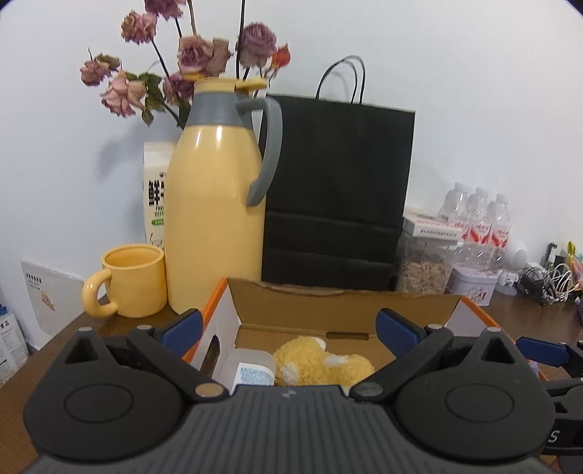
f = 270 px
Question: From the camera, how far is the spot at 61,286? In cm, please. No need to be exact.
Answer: 67 centimeters

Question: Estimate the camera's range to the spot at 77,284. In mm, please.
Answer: 658 millimeters

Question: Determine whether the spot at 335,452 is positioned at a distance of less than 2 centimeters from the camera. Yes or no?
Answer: no

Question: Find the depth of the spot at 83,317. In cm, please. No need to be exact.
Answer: 29 centimeters

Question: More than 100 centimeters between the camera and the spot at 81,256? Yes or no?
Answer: no

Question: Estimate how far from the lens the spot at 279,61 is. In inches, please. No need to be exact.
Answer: 11 inches

